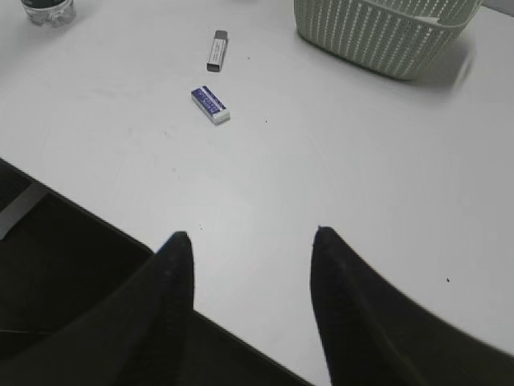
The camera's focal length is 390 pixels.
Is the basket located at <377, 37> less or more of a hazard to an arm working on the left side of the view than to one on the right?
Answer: Less
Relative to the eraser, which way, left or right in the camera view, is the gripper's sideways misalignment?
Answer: Right
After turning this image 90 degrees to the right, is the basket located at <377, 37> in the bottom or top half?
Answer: Bottom
